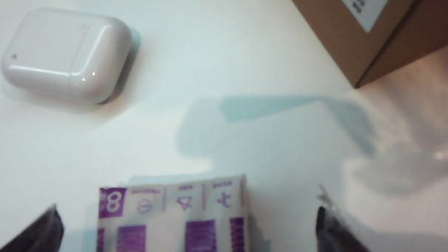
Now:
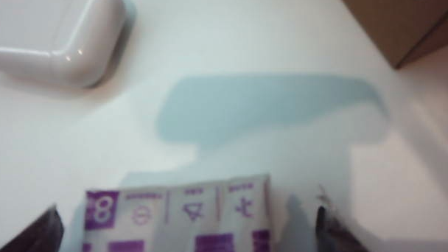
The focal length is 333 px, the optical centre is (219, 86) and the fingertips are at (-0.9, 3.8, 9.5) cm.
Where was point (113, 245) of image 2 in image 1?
[122, 229]
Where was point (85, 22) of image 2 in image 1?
[98, 49]
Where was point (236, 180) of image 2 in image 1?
[218, 179]
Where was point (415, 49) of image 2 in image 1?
[367, 72]
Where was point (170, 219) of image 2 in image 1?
[166, 209]
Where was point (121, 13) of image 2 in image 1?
[128, 41]
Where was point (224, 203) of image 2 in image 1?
[208, 196]
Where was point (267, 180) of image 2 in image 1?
[243, 179]
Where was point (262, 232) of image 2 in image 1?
[238, 219]
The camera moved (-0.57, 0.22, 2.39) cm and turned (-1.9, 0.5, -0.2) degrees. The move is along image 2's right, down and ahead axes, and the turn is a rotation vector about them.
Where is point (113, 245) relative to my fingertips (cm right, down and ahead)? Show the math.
Match in image 1: (122, 229)
Lens distortion: small
With the camera's turn undone = (122, 229) rotated by (1.9, -0.5, 0.2) degrees = (120, 216)
Disparity in y = 216 - 245 = -29 px
Pixels from centre = 216 - 86 = 130 px
Depth = (focal length × move down - pixels from centre × move ahead) / disparity = (333 × 0.22 - 130 × 2.39) / (-29) = (73.26 - 310.7) / (-29) = -237.44 / (-29) = 8.2 cm
Right of the camera = (x - centre x) × depth / focal length = (113 - 219) × 8.2 / 333 = -2.6 cm
Down from the camera = (y - centre y) × depth / focal length = (245 - 86) × 8.2 / 333 = 3.9 cm
From the fingertips = (right, down, depth) - fingertips = (-2.6, 3.9, 8.2) - (-0.9, 3.8, 9.5) = (-1.7, 0.1, -1.3) cm
Between the fingers? yes
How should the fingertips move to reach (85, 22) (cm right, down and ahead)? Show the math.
Match in image 1: (98, 49)
Lens distortion: small
With the camera's turn undone = (98, 49) rotated by (1.9, -0.5, 0.2) degrees = (94, 37)
Disparity in y = 37 - 22 = 15 px
Pixels from centre = 37 - 86 = -49 px
Depth = (focal length × move down - pixels from centre × move ahead) / disparity = (333 × 0.22 - (-49) × 2.39) / 15 = (73.26 - (-117.11)) / 15 = 190.37 / 15 = 12.7 cm
Right of the camera = (x - centre x) × depth / focal length = (85 - 219) × 12.7 / 333 = -5.1 cm
Down from the camera = (y - centre y) × depth / focal length = (22 - 86) × 12.7 / 333 = -2.4 cm
From the fingertips = (right, down, depth) - fingertips = (-5.1, -2.4, 12.7) - (-0.9, 3.8, 9.5) = (-4.2, -6.2, 3.2) cm
Between the fingers? no
